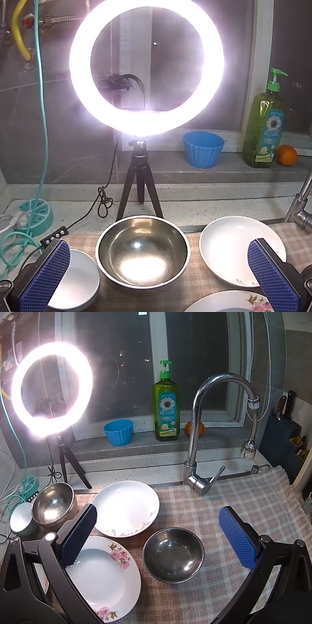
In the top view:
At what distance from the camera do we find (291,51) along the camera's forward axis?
0.539 metres

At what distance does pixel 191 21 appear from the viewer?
293mm

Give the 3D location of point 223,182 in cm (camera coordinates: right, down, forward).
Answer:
(18.5, 7.1, 55.7)

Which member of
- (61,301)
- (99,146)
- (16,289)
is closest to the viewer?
(16,289)

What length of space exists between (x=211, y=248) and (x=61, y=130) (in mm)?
424

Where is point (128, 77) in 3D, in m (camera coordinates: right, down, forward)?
(-0.052, -0.149, 0.379)

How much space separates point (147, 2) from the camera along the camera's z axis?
0.870 feet

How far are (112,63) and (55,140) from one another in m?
0.230

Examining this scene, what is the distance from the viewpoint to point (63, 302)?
24.9 cm

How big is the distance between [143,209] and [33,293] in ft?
1.563

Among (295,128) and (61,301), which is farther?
(295,128)

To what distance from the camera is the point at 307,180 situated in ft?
1.293

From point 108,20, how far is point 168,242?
375mm

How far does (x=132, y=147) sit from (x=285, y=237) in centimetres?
47.9

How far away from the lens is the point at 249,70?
1.810 ft

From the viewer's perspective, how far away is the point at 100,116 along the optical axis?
0.344m

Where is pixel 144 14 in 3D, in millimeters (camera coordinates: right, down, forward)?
(-30, -364, 457)

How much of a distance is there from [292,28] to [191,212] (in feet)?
2.205

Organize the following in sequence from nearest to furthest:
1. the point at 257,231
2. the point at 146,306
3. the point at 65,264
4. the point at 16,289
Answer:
the point at 16,289 < the point at 65,264 < the point at 146,306 < the point at 257,231

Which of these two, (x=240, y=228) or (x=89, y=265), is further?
(x=240, y=228)

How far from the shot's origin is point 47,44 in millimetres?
367

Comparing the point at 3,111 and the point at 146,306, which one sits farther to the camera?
the point at 3,111

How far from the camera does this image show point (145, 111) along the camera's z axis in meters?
0.368
